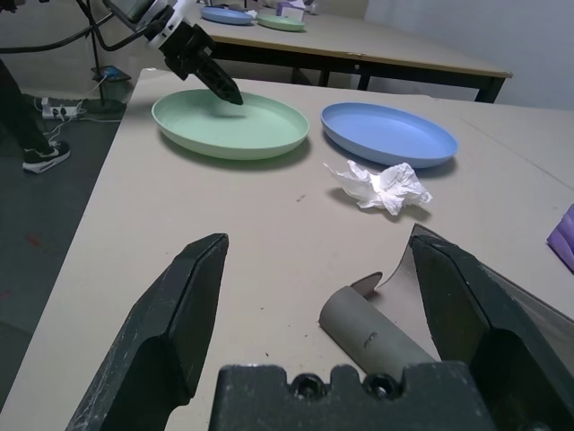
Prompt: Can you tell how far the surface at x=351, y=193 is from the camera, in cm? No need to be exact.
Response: about 34 centimetres

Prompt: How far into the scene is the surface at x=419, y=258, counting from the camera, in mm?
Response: about 117 millimetres

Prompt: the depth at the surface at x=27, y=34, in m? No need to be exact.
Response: about 2.00 metres

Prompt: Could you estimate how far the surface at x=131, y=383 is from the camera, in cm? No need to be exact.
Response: about 7 centimetres

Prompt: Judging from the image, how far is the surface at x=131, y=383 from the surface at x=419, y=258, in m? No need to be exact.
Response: about 0.09 metres

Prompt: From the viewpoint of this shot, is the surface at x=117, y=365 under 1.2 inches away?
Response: no

